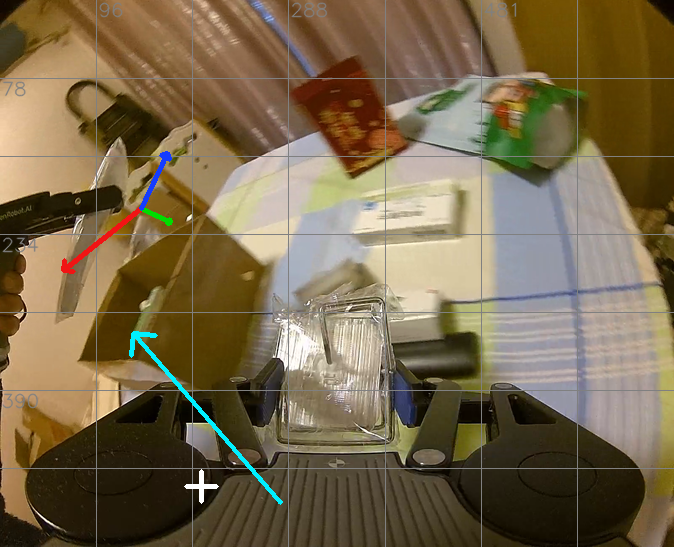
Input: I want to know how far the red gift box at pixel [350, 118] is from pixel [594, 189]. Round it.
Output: ~32cm
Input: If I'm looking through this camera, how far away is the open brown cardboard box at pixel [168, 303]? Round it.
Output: ~31cm
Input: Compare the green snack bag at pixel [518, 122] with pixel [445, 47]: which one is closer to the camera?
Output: the green snack bag at pixel [518, 122]
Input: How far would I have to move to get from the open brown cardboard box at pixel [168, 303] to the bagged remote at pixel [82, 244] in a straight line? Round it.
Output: ~14cm
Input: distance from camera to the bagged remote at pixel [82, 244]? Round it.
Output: ~18cm
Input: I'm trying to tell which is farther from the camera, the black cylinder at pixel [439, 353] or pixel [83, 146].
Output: pixel [83, 146]
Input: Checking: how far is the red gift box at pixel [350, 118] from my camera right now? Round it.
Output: ~39cm
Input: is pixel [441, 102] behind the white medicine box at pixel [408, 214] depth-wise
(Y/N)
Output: Y
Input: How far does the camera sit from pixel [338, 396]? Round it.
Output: ~13cm
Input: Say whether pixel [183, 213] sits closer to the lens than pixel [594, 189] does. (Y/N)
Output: N
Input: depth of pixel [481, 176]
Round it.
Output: ~34cm
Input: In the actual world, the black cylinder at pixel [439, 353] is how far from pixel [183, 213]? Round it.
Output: ~128cm
